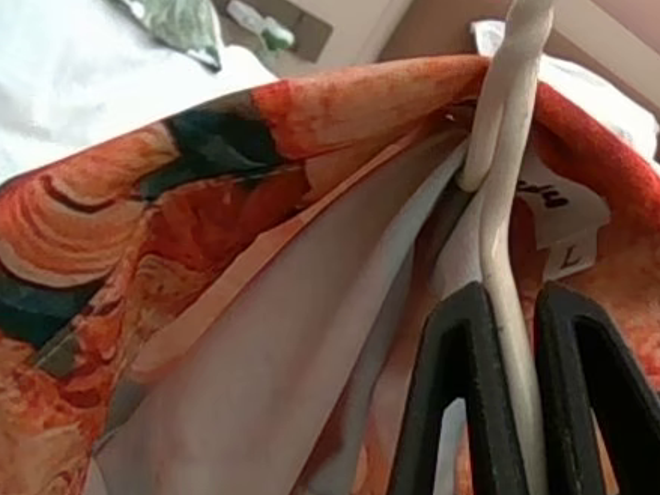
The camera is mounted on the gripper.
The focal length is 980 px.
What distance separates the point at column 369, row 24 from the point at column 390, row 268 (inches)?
Around 83.2 inches.
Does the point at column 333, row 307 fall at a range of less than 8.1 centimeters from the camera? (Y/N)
N
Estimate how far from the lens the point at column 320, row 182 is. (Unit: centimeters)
I'd say 13.5 centimeters.
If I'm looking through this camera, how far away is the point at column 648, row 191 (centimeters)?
Around 13.6 centimeters.
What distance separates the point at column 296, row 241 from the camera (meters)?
The depth is 0.140 meters.
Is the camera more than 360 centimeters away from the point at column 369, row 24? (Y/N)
N
